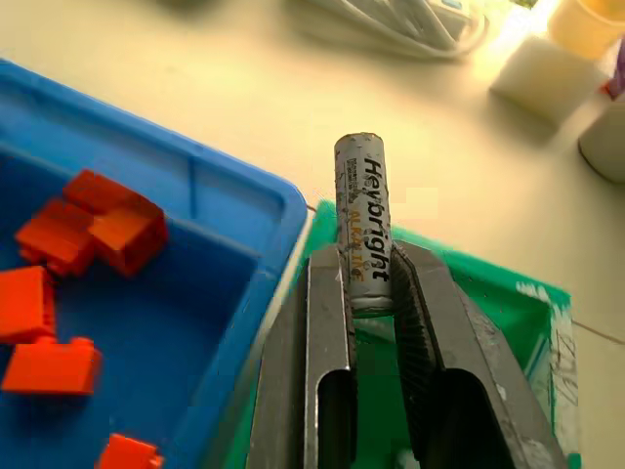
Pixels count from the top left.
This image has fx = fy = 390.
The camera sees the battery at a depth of 4.0 inches.
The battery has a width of 0.5 inches.
